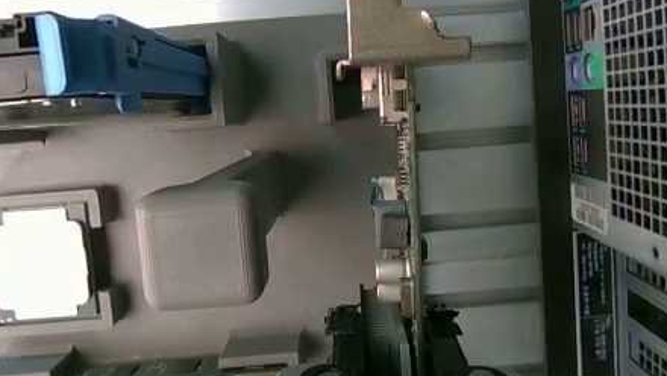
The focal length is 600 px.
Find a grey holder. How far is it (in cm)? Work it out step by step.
Position in the image: (203, 229)
Edges: (205, 178), (220, 307)
Apparent span = sqrt((220 - 205)^2 + (307 - 178)^2) = 130 px
Real span: about 3.2 cm
Distance from the camera = focal length * real span / apparent span = 600 * 3.2 / 130 = 14.8 cm
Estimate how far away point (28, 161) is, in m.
0.276
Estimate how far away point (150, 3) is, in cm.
28.1
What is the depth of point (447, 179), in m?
0.289
